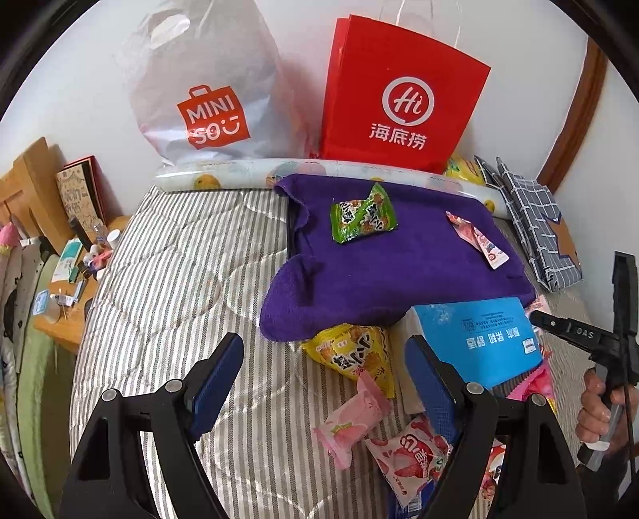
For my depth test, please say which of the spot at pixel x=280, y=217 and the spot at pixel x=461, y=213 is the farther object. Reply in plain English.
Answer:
Between the spot at pixel x=280, y=217 and the spot at pixel x=461, y=213, the more distant from the lens is the spot at pixel x=461, y=213.
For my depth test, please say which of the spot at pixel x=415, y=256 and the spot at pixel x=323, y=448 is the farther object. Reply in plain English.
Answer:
Between the spot at pixel x=415, y=256 and the spot at pixel x=323, y=448, the more distant from the lens is the spot at pixel x=415, y=256.
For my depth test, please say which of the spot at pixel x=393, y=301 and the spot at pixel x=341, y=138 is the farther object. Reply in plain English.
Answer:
Between the spot at pixel x=393, y=301 and the spot at pixel x=341, y=138, the more distant from the lens is the spot at pixel x=341, y=138.
